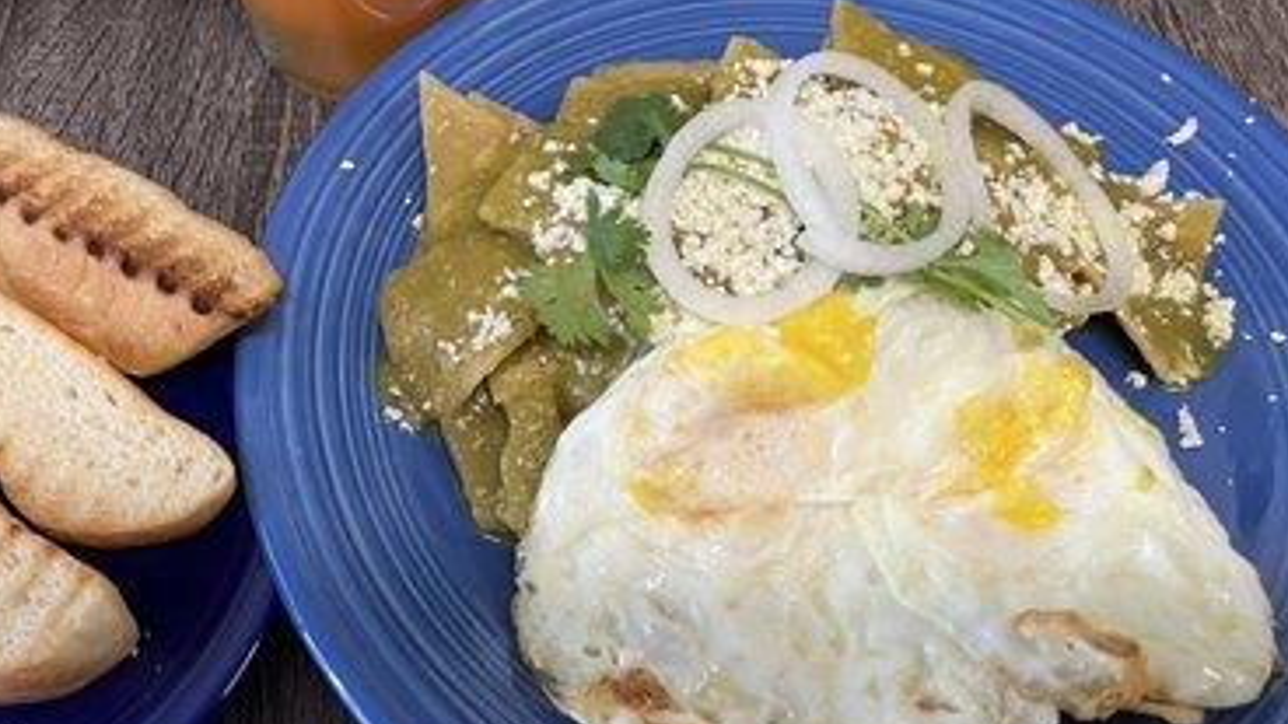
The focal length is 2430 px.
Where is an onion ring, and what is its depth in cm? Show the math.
Pixel: (1062, 166)
Edges: (971, 82), (1128, 295)
Apparent size = sqrt((1128 - 971)**2 + (295 - 82)**2) = 265 px
Physical size ~ 6.1 cm
Distance = focal length * physical size / apparent size = 2430 * 6.1 / 265 = 55.9 cm
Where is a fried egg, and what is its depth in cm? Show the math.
Pixel: (873, 561)
Edges: (523, 568), (1244, 561)
Apparent size = sqrt((1244 - 523)**2 + (568 - 561)**2) = 721 px
Physical size ~ 14.3 cm
Distance = focal length * physical size / apparent size = 2430 * 14.3 / 721 = 48.2 cm
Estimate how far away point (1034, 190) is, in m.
0.553
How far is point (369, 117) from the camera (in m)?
0.590
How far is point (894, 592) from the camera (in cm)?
47.6
